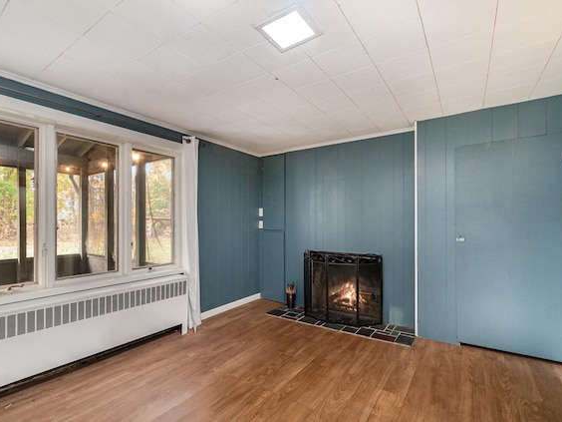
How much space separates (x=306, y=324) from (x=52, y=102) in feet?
11.9

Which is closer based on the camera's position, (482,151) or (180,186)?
(482,151)

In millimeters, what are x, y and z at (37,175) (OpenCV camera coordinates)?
(-2167, -320, 2476)

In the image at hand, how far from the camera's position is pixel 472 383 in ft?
7.98

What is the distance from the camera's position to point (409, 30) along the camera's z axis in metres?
1.78

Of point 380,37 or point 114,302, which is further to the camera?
point 114,302

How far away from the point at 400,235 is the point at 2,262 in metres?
4.15

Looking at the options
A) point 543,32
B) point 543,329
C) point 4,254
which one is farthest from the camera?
point 543,329

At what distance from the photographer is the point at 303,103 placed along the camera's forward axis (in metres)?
2.86

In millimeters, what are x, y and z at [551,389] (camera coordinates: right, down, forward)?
(2167, 1430, 2353)

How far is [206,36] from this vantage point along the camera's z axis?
1786 millimetres

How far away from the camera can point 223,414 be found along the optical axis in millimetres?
2003

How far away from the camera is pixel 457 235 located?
10.4 feet

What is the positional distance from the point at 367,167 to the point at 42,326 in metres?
3.94

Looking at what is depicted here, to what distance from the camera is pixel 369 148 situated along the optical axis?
4011mm

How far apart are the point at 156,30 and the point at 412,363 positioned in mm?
3414

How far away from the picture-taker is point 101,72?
7.24 feet

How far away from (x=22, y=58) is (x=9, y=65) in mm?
203

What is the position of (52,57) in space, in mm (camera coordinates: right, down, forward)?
(-1632, -1095, 1989)

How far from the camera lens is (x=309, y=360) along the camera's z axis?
9.21 ft

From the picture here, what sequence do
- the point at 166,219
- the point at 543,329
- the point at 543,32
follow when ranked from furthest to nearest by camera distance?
1. the point at 166,219
2. the point at 543,329
3. the point at 543,32

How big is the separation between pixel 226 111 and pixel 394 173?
2.30 metres
